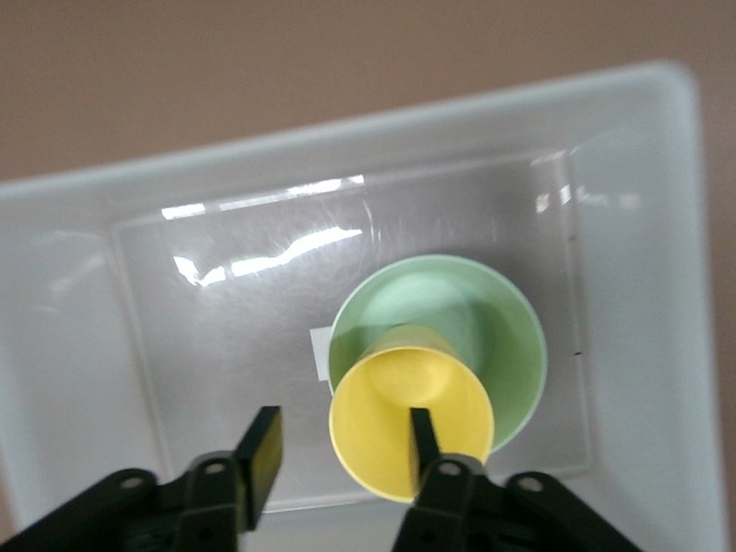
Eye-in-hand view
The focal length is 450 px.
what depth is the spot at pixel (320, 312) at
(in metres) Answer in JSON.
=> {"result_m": 0.289}
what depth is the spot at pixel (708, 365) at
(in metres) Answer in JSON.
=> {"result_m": 0.188}
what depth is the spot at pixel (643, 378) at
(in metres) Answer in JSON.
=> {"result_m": 0.231}
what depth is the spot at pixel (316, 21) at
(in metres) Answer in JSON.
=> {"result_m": 0.268}
